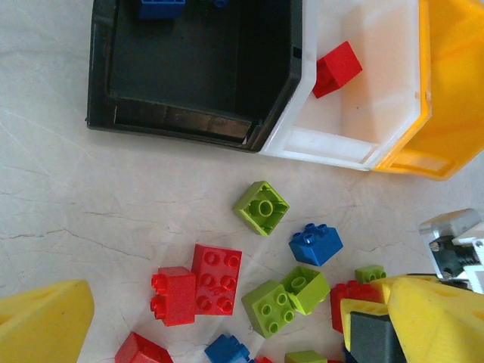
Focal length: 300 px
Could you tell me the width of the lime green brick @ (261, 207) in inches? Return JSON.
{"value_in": 1.4}
